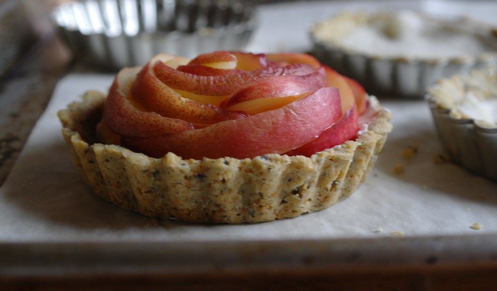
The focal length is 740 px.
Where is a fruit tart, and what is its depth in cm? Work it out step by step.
Position in the image: (228, 137)
Edges: (66, 140), (389, 130)
Apparent size = √((389 - 66)² + (140 - 130)²) = 323 px
True size ≈ 10.2 cm
Distance from the camera = focal length × true size / apparent size = 740 × 10.2 / 323 = 23.4 cm
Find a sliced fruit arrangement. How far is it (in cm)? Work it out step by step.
Position in the image: (232, 106)
Edges: (105, 108), (367, 104)
Apparent size = √((367 - 105)² + (108 - 104)²) = 262 px
True size ≈ 8.3 cm
Distance from the camera = focal length × true size / apparent size = 740 × 8.3 / 262 = 23.4 cm
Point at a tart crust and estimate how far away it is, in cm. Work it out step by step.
Position in the image: (219, 175)
Edges: (76, 165), (364, 178)
Apparent size = √((364 - 76)² + (178 - 165)²) = 288 px
True size ≈ 9.0 cm
Distance from the camera = focal length × true size / apparent size = 740 × 9.0 / 288 = 23.1 cm
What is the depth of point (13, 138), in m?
0.29
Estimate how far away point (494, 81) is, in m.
0.31
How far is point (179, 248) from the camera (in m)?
0.19
